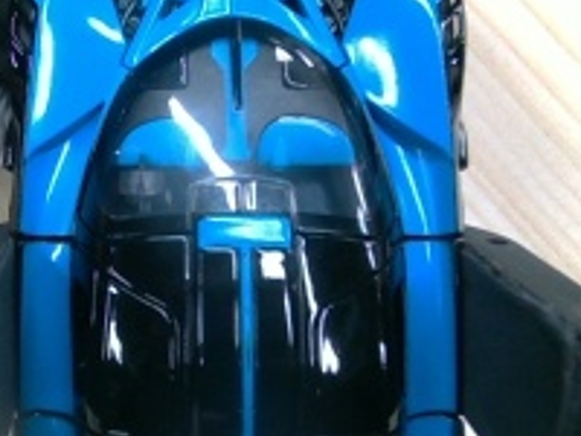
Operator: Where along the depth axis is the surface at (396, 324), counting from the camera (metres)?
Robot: 0.083 metres.
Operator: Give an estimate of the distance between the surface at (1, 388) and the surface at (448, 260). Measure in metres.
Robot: 0.058 metres.
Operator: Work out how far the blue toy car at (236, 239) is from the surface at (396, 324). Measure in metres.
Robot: 0.024 metres.
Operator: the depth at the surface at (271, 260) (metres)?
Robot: 0.076 metres.
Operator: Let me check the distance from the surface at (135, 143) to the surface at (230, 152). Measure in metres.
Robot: 0.012 metres.
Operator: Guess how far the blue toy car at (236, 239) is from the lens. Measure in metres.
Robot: 0.075 metres.
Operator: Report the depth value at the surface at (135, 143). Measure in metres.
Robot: 0.077 metres.
